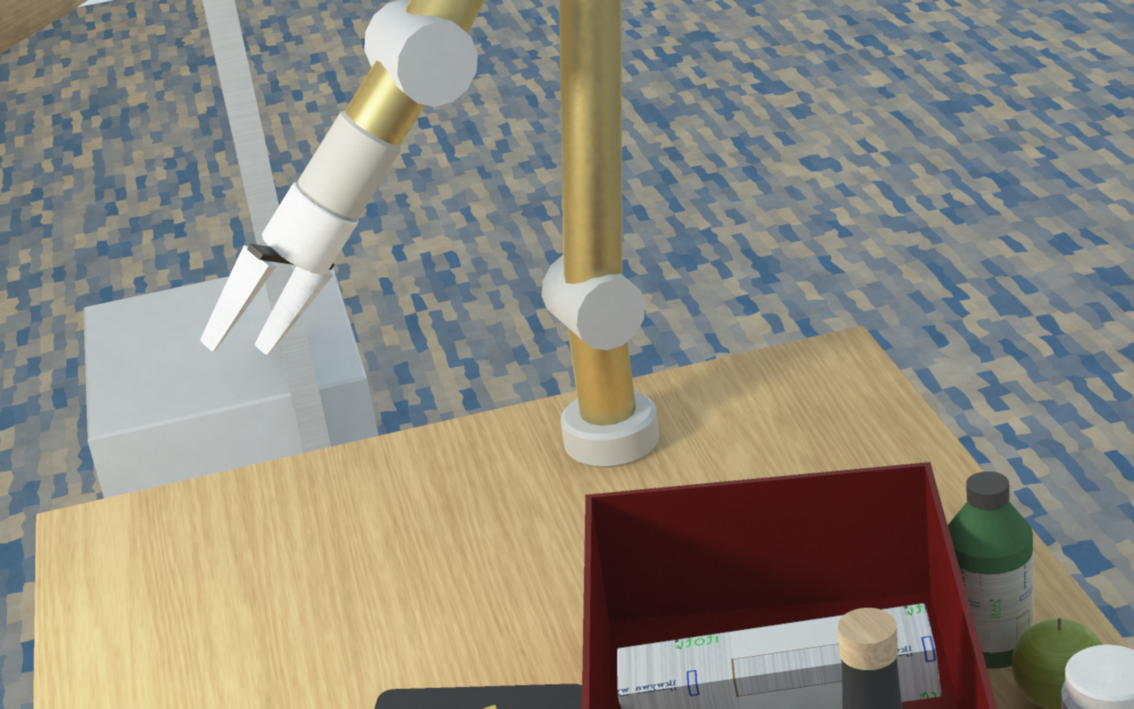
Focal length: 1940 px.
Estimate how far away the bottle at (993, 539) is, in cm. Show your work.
Real span ≈ 12.8 cm
Opposite edges: (975, 473), (1019, 636)
Apparent span = √((1019 - 975)² + (636 - 473)²) = 169 px
Depth = focal length · real span / apparent span = 1940 · 12.8 / 169 = 146.9 cm
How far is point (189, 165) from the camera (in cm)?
432.3
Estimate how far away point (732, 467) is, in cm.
169.8
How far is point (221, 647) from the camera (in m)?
1.561
